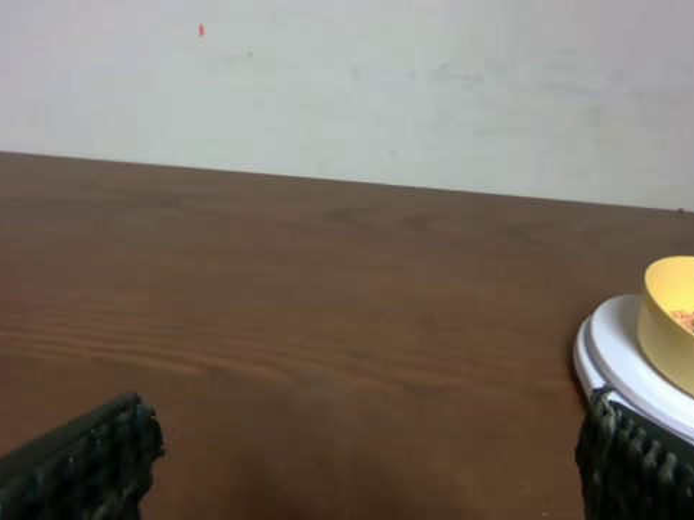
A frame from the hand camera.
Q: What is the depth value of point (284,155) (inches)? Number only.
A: 23.6
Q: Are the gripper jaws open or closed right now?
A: The jaws are wide open.
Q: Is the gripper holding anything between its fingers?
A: No, nothing's gripped.
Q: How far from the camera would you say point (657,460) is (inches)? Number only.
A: 2.9
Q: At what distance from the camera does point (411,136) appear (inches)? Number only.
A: 22.6
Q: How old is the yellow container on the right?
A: Can't tell its age from a photo.
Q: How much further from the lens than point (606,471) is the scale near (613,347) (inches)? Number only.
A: 8.4
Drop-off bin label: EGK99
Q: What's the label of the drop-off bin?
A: EGK99
